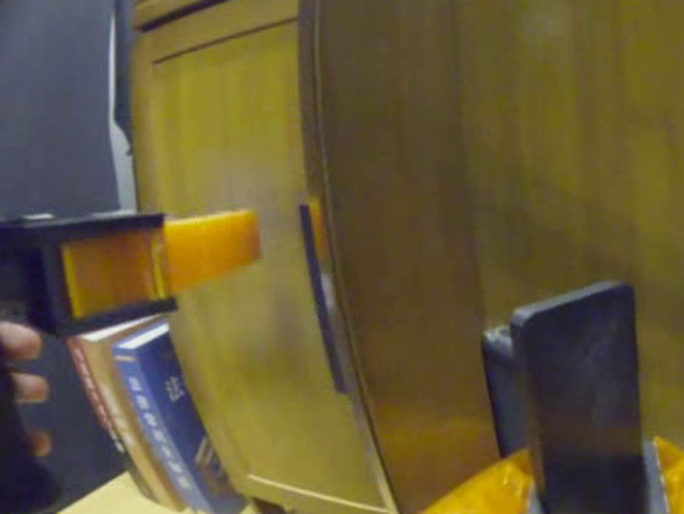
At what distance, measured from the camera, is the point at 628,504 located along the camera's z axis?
100 mm

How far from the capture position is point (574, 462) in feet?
0.32

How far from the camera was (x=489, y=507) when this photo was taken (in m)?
0.10

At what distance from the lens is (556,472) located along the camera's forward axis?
9.5cm

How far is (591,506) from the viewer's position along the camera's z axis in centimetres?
9.7
